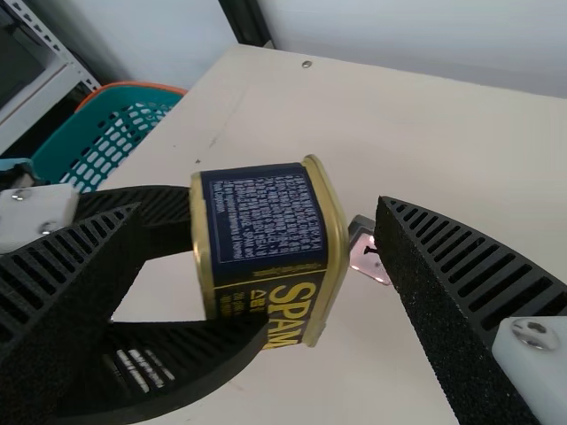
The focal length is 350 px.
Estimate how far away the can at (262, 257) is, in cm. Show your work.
Real size ≈ 5.2 cm
Opposite edges: (197, 268), (348, 244)
Size in pixels = √((348 - 197)² + (268 - 244)²) = 153 px
Distance from the camera = focal length · real size / size in pixels = 350 · 5.2 / 153 = 11.9 cm
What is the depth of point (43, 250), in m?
0.089
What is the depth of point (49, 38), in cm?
91.7
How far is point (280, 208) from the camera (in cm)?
12.4
